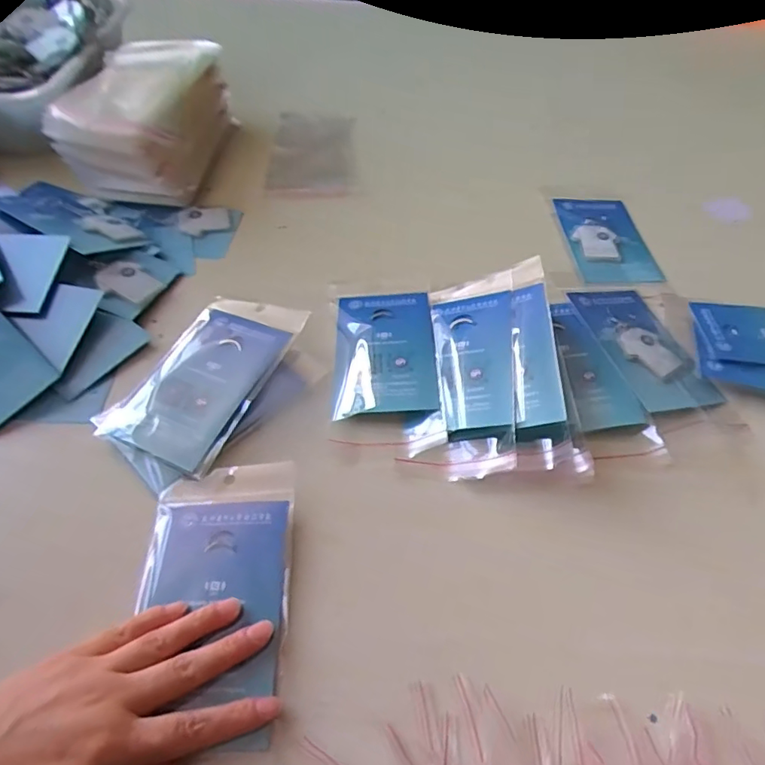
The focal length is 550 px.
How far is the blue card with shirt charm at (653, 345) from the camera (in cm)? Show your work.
Opposite edges: (567, 293), (724, 402)
Real size ≈ 15.9 cm
Size in pixels = √((724 - 567)² + (402 - 293)²) = 191 px
Distance from the camera = focal length × real size / size in pixels = 550 × 15.9 / 191 = 45.8 cm
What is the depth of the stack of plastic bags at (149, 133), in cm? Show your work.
Opposite edges: (43, 123), (232, 123)
Real size ≈ 21.5 cm
Size in pixels = 232 - 43 = 189 px
Distance from the camera = focal length × real size / size in pixels = 550 × 21.5 / 189 = 62.6 cm
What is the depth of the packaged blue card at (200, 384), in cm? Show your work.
Opposite edges: (139, 475), (305, 310)
Real size ≈ 18.3 cm
Size in pixels = √((305 - 139)² + (475 - 310)²) = 234 px
Distance from the camera = focal length × real size / size in pixels = 550 × 18.3 / 234 = 43.0 cm
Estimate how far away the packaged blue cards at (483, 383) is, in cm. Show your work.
Opposite edges: (535, 256), (534, 471)
Real size ≈ 16.9 cm
Size in pixels = √((535 - 534)² + (471 - 256)²) = 215 px
Distance from the camera = focal length × real size / size in pixels = 550 × 16.9 / 215 = 43.2 cm
